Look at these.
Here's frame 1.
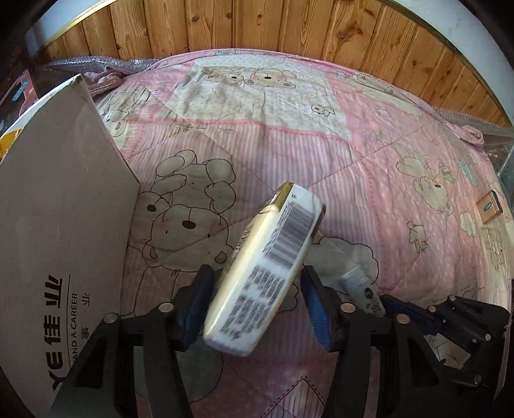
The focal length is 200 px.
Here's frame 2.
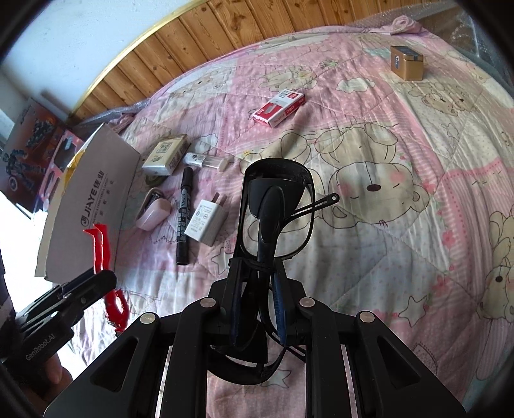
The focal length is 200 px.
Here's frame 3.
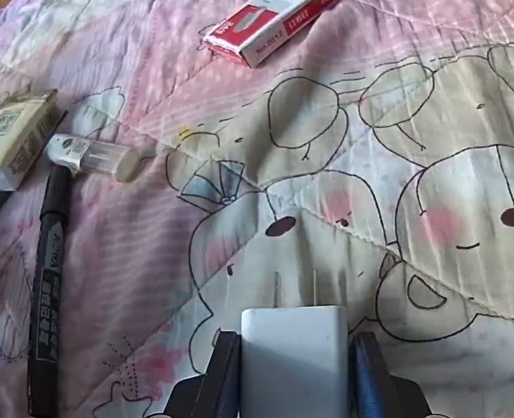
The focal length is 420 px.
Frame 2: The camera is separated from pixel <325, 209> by 170 mm.
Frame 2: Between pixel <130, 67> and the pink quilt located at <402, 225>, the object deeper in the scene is pixel <130, 67>.
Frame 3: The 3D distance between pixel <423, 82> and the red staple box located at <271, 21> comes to 86 mm.
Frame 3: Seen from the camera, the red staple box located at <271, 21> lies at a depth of 206 mm.
